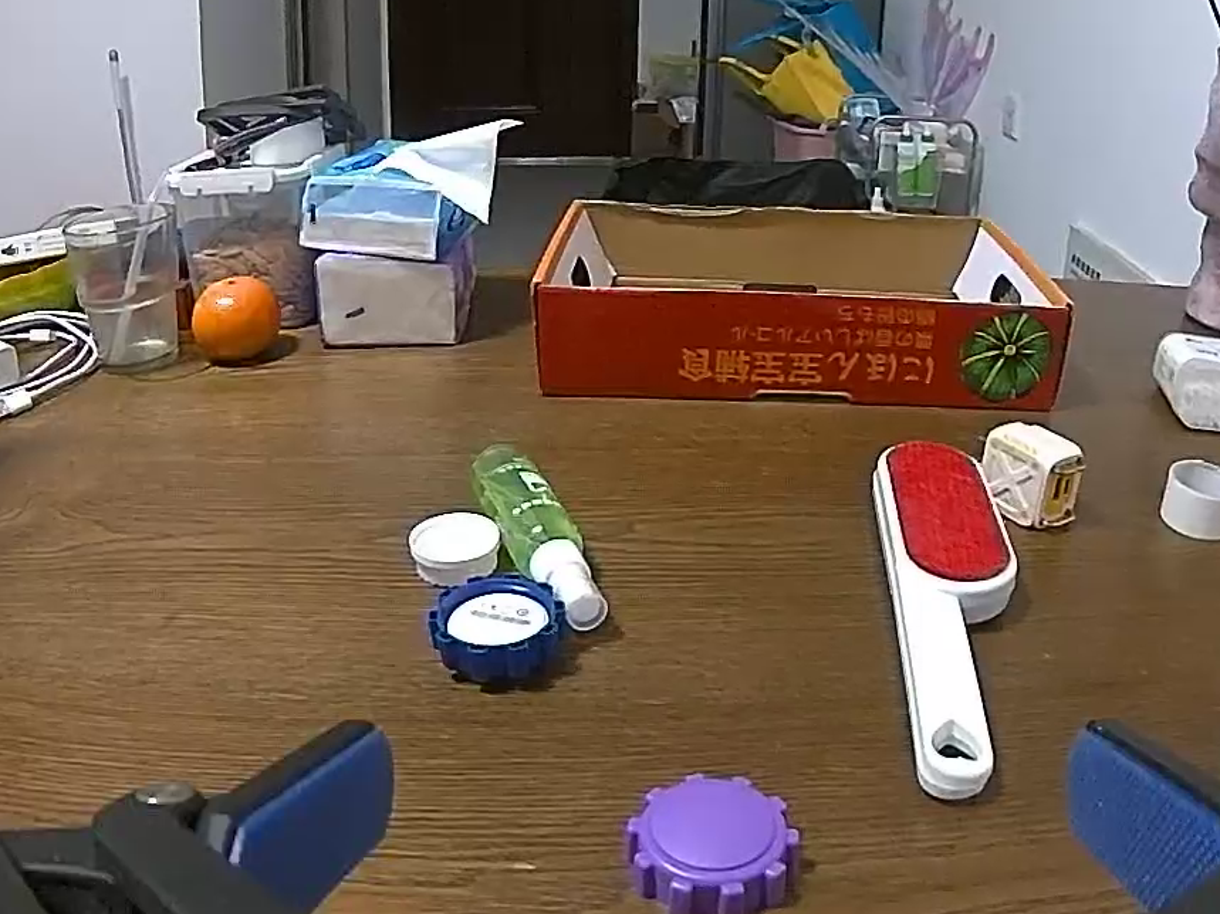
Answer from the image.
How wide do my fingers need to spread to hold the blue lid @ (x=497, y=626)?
roughly 5.2 cm
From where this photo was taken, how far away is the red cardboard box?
roughly 60.3 cm
